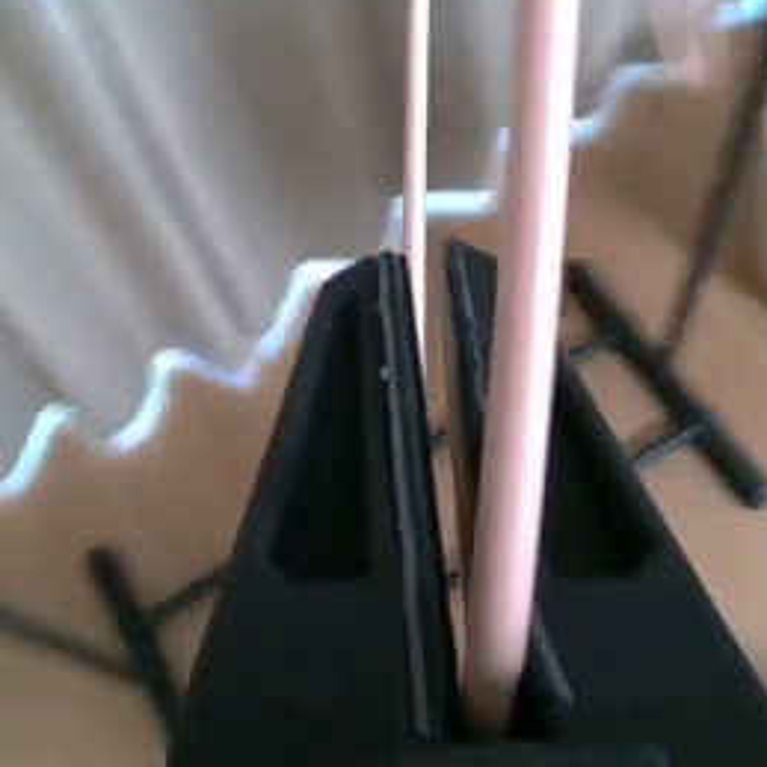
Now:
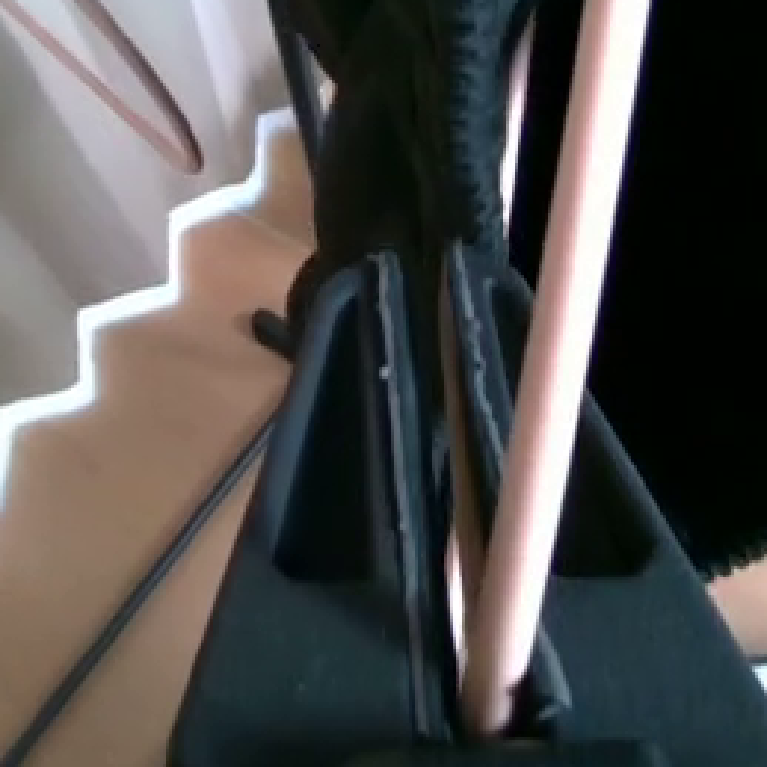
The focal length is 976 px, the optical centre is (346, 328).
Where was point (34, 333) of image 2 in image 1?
[368, 204]
